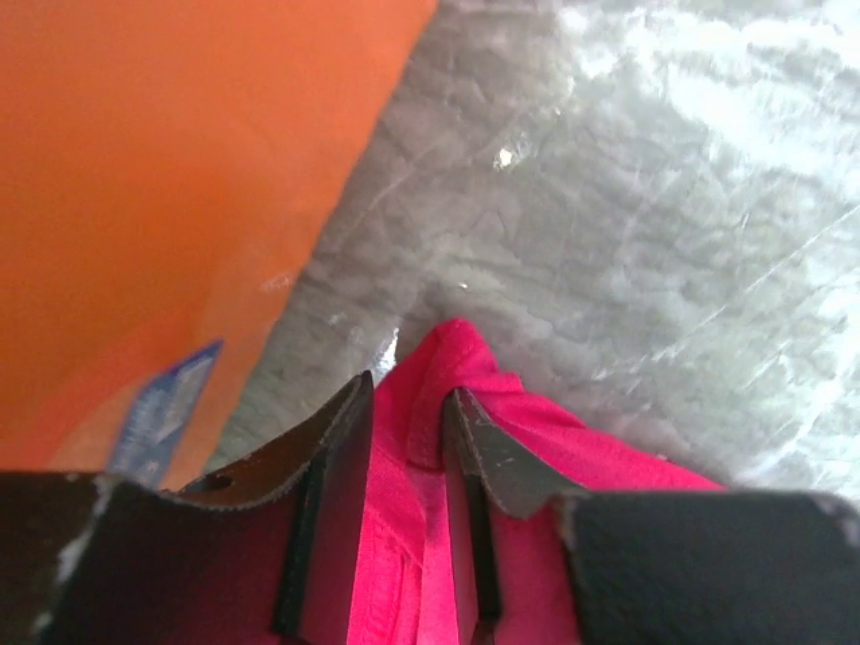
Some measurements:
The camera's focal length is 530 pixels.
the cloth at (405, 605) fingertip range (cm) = 7.9
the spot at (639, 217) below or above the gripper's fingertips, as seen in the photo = above
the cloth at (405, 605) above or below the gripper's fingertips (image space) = below
